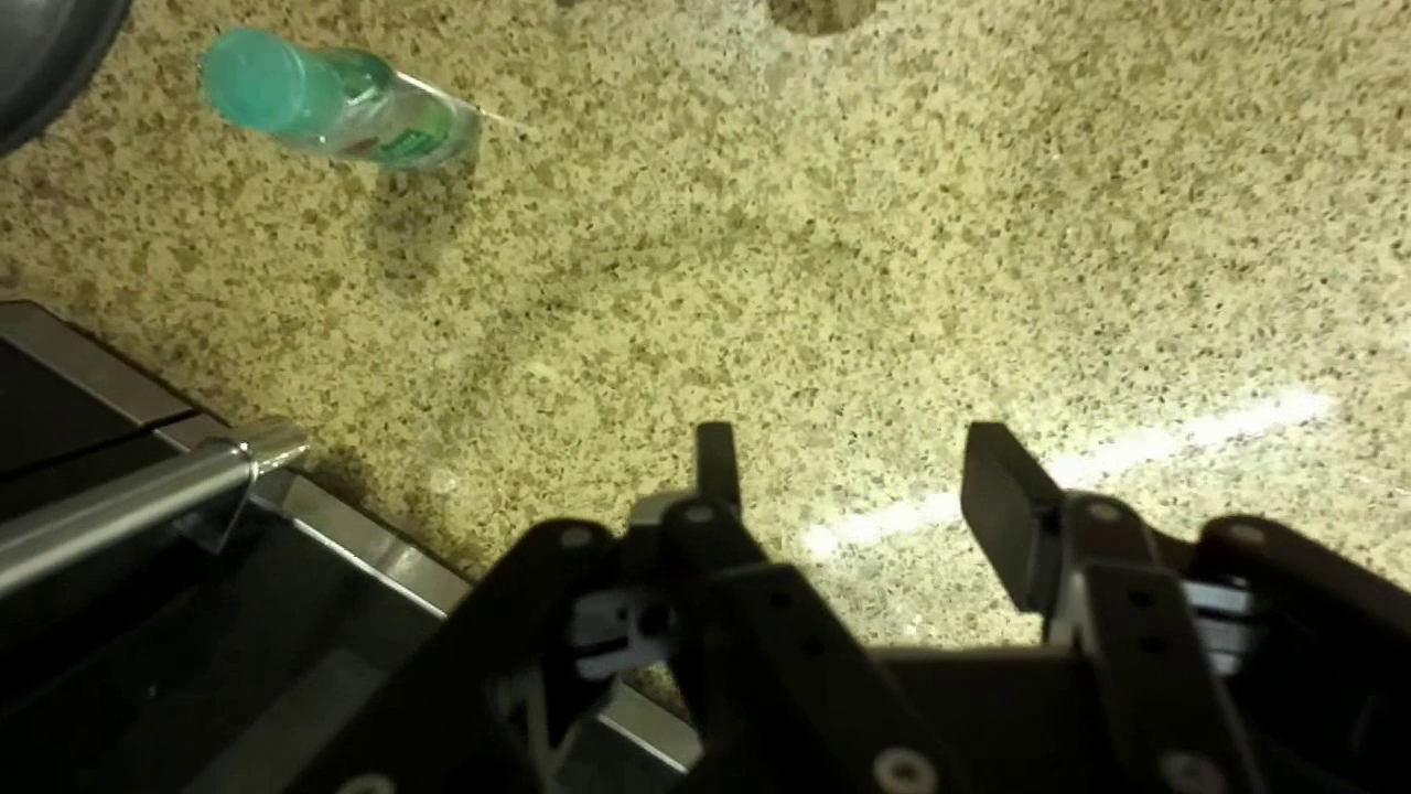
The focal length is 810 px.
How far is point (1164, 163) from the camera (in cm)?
29.1
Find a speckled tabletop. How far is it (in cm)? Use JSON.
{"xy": [772, 276], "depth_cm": 30.7}
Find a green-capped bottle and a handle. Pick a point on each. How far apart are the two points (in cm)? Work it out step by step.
Green-capped bottle: pixel (343, 105), depth ≈ 21.2 cm
Handle: pixel (126, 507), depth ≈ 20.2 cm
Difference across the image ≈ 11.5 cm
Depth difference = 21.2 - 20.2 = 1.0 cm
Distance = sqrt(difference across the image^2 + depth difference^2) = sqrt(11.5^2 + 1.0^2) = 11.5 cm
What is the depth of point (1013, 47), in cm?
28.6
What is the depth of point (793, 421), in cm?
31.7
